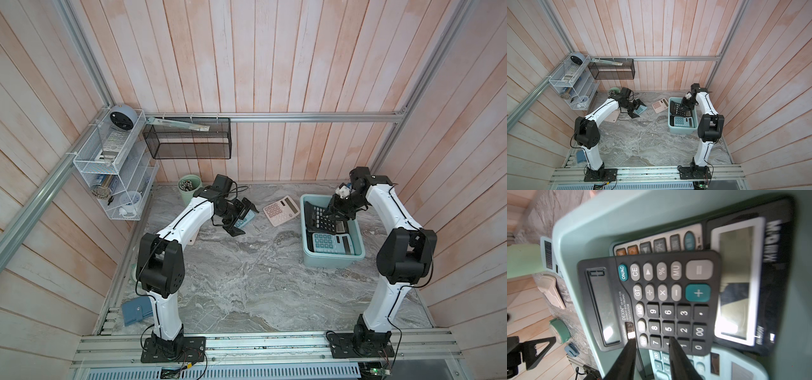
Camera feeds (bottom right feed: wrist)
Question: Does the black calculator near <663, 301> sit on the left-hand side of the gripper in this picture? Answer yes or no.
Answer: No

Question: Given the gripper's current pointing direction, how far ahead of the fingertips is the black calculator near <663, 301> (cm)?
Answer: 3.4 centimeters

